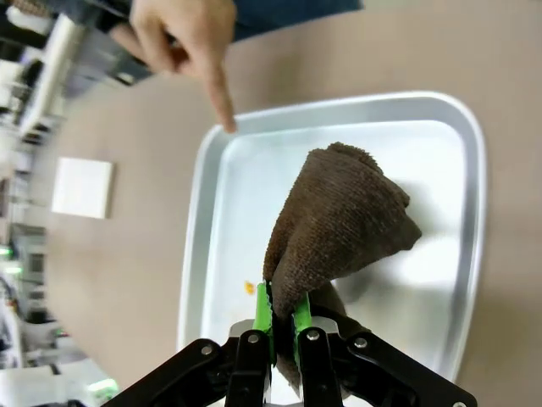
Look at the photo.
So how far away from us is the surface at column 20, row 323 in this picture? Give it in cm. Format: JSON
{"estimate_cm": 153.2}
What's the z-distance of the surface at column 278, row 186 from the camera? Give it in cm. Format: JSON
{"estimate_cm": 31.8}
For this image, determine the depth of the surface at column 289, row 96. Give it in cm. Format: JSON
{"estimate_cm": 32.5}
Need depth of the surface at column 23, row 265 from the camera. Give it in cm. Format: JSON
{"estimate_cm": 159.7}
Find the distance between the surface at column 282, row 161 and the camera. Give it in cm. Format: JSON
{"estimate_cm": 31.9}
